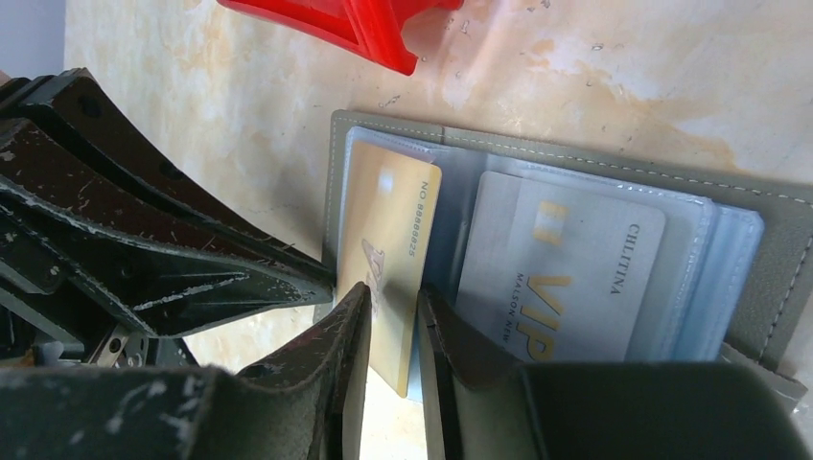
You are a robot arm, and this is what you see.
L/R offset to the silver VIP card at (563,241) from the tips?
47 millimetres right
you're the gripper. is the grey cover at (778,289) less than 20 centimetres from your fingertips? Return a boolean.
True
